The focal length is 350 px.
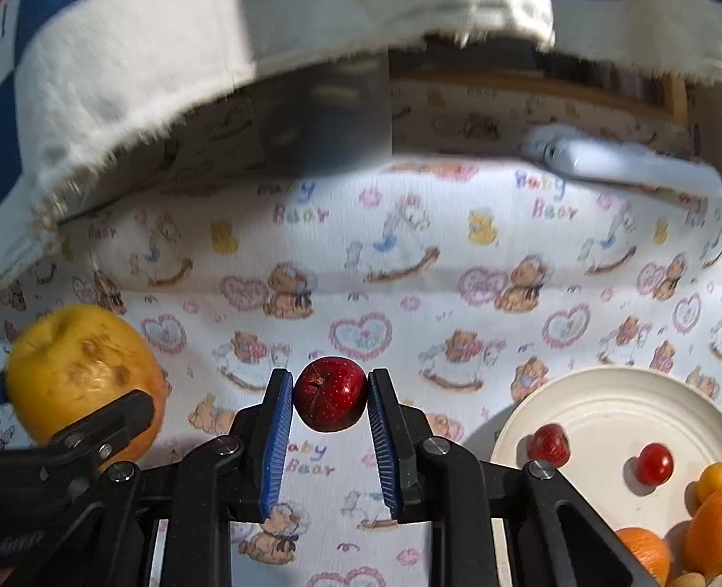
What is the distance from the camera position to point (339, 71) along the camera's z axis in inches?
5.83

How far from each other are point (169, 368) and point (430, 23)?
0.25m

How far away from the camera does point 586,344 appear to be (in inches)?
7.93

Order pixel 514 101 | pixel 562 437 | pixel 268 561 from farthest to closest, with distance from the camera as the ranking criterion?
pixel 514 101 > pixel 562 437 > pixel 268 561

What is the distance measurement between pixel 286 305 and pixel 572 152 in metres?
0.18

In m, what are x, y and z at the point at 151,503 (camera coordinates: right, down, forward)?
(-0.046, 0.048, 0.058)

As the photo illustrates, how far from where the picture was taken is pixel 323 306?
0.633ft

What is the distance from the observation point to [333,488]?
16.9 cm

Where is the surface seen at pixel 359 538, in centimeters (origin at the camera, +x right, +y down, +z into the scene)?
(0.2, 12.0, 14.1)

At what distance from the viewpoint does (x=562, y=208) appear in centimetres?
15.9

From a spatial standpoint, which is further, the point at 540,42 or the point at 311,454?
the point at 311,454

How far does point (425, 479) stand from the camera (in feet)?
0.25

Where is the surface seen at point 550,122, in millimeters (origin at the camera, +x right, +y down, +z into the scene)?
(166, -144, 244)

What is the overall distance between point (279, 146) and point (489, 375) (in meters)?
0.18

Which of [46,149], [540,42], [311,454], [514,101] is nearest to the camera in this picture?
[46,149]

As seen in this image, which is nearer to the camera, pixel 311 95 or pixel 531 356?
pixel 311 95

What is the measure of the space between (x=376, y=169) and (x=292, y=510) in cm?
18.4

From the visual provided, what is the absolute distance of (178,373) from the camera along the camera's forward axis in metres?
0.22

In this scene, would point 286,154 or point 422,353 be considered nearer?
point 286,154

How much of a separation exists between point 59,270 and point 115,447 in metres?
0.20

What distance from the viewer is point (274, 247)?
0.567ft

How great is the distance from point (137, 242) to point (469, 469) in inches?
7.88

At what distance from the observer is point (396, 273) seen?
0.18 metres
